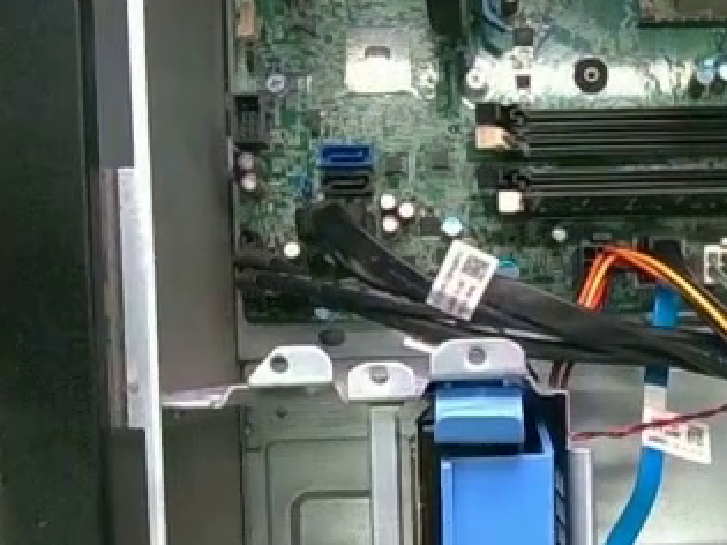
Tell me how far into the scene the point at 139,347 sits, measured from the camera. Tell me briefly.
16.3 cm or so.
Say the depth of the point at 483,225. Tell me briefly.
Its depth is about 30.8 cm.
how about the point at 571,17, is it farther than 60 cm from the camera
Write 1 for yes and 0 for no.
0
I'd like to know which is nearer the camera: the point at 591,213 or the point at 75,5. Tell me briefly.
The point at 75,5, it seems.
How far apart, point to point, are the point at 483,225 and the point at 21,400? Tell me briefly.
18.3 cm or so.
i need the depth for the point at 421,370
Tell me briefly.
About 17.2 cm from the camera.
What is the Euclidean distance between the point at 139,347 and the point at 75,5? Tell me briefly.
Just about 5.7 cm.
Straight-line distance, the point at 571,17 to the point at 421,370? Tell me briefly.
It comes to 18.4 cm.
